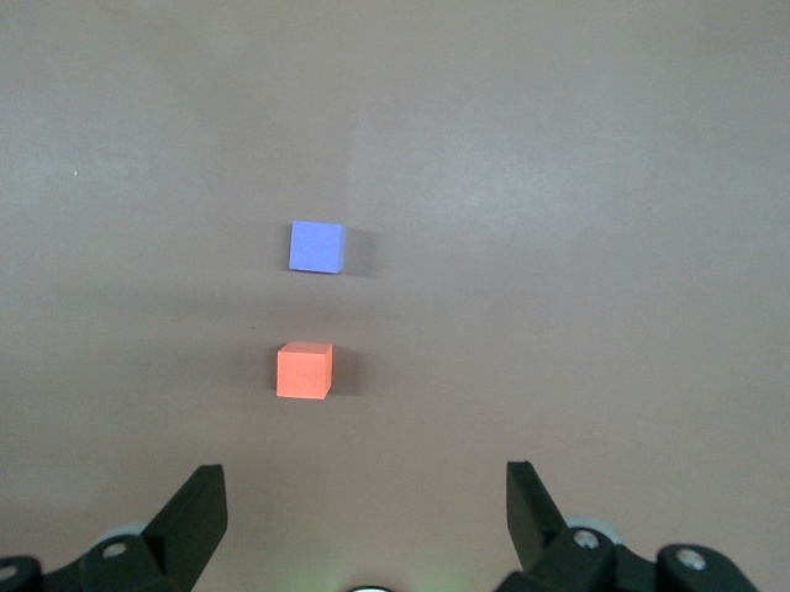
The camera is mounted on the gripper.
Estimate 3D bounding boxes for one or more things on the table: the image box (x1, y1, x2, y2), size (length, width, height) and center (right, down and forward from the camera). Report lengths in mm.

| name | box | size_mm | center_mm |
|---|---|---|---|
| orange cube | [276, 342, 333, 400] | [68, 67, 66] | [-114, 94, 642] |

